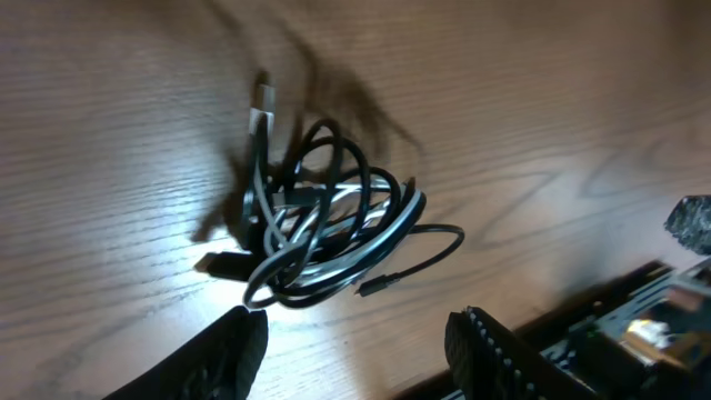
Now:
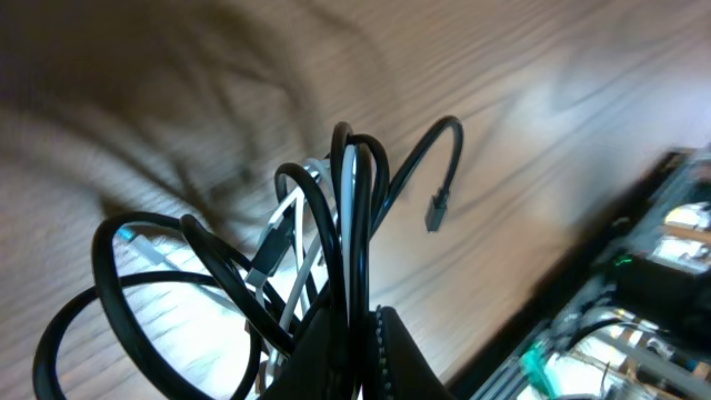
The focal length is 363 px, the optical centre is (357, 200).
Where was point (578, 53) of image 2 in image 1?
[614, 157]
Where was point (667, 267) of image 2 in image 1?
[622, 353]
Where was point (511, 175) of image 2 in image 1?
[529, 233]
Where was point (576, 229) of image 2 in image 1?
[559, 297]
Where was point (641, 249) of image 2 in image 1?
[606, 333]
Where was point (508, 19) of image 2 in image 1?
[573, 114]
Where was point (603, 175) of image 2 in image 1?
[597, 261]
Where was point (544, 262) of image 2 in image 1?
[526, 315]
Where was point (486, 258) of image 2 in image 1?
[484, 292]
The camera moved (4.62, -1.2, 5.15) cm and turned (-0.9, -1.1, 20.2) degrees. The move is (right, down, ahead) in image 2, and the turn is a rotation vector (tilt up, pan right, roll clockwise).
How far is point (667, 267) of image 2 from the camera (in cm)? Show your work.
In image 1: (622, 353)
Lens distortion: small
Without the rotation = (622, 353) rotated by (0.9, 1.1, -20.2) degrees = (668, 246)
Shift in y = 246 − 267 = -21 px
Pixels from centre = 246 − 200 = 46 px
Depth = (focal length × move down − pixels from centre × move ahead) / shift = (363 × (-1.2) − 46 × 5.15) / (-21) = (-435.6 − 236.9) / (-21) = -672.5 / (-21) = 32.0 cm
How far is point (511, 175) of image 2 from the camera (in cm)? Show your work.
In image 1: (529, 233)
Lens distortion: small
Without the rotation = (529, 233) rotated by (0.9, 1.1, -20.2) degrees = (537, 164)
Shift in x = 537 − 511 = 26 px
Pixels from centre = 537 − 357 = 180 px
Depth = (focal length × move right − pixels from centre × move ahead) / shift = (363 × 4.62 − 180 × 5.15) / 26 = (1677.06 − 927) / 26 = 750.06 / 26 = 28.8 cm
